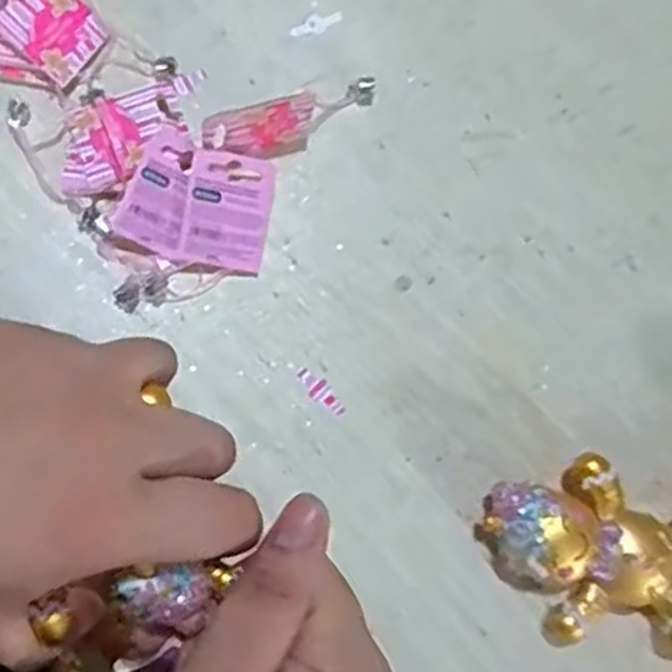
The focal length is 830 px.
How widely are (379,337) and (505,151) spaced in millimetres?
125

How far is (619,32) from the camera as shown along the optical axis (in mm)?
492

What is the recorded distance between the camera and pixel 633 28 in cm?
49.5

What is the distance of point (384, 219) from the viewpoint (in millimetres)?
461

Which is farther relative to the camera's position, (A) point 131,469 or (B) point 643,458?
(B) point 643,458

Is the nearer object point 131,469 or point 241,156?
point 131,469

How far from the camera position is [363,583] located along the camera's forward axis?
429mm

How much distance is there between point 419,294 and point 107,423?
25.1 cm

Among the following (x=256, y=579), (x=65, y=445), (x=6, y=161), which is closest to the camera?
(x=65, y=445)

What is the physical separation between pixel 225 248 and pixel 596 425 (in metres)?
0.213

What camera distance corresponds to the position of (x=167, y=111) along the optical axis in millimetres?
440

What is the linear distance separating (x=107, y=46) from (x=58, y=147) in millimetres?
64

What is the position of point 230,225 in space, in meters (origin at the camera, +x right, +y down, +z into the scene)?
(-0.056, -0.059, 0.433)

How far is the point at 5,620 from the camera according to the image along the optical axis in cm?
24.4

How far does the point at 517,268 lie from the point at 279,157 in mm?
142

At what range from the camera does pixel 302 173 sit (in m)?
0.452

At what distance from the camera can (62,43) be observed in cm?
43.1

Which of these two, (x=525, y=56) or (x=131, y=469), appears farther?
(x=525, y=56)

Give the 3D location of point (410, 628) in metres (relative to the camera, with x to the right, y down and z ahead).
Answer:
(0.035, 0.145, 0.431)

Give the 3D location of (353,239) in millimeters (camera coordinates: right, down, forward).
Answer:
(8, -52, 455)

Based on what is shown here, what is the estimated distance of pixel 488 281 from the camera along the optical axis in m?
0.466

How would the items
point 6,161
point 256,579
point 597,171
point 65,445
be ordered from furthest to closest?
point 597,171
point 6,161
point 256,579
point 65,445

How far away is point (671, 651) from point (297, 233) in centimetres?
27.9
